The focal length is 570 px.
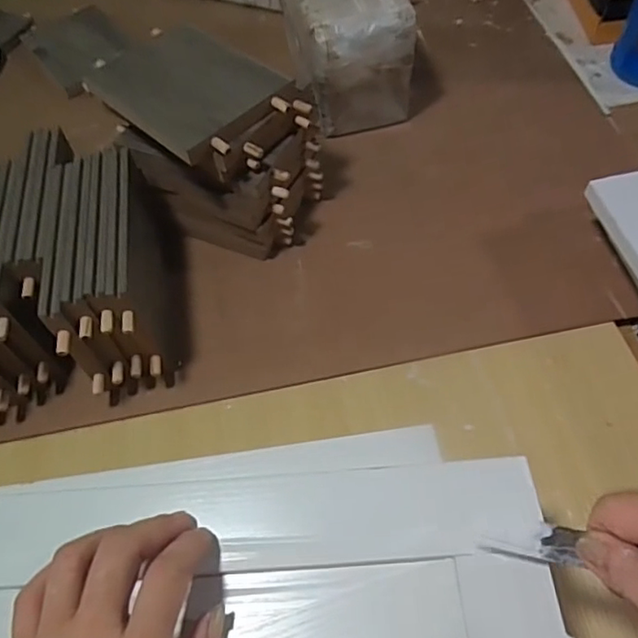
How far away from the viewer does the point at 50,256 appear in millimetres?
418

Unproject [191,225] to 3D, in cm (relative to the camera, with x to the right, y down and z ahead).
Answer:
(-12.3, -9.1, 55.2)

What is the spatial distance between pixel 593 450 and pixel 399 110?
0.40 meters

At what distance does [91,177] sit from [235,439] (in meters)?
0.24

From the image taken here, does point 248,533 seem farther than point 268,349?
No

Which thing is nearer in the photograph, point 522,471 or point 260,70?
point 522,471

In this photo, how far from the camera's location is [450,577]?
0.951ft

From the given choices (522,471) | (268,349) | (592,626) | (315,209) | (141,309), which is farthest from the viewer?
(315,209)

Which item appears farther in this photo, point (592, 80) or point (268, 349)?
point (592, 80)

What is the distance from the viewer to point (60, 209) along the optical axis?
438mm

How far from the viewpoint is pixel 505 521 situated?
0.30 metres

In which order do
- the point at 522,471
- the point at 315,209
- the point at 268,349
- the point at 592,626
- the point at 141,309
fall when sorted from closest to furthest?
the point at 522,471 → the point at 592,626 → the point at 141,309 → the point at 268,349 → the point at 315,209

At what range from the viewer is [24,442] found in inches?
18.18

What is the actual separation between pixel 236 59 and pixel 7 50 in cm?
46.6

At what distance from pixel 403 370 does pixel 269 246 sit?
0.17m

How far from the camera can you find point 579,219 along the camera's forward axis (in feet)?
1.76

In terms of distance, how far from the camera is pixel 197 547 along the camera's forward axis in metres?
0.28

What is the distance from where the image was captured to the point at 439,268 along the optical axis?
1.728 ft

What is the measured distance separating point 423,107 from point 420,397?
36.7cm

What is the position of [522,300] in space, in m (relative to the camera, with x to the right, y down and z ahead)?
(0.181, -0.016, 0.507)

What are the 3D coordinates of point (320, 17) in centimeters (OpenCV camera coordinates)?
(0.1, -29.1, 55.0)

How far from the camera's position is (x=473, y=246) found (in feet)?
1.75

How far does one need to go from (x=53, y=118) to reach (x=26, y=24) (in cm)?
21.7
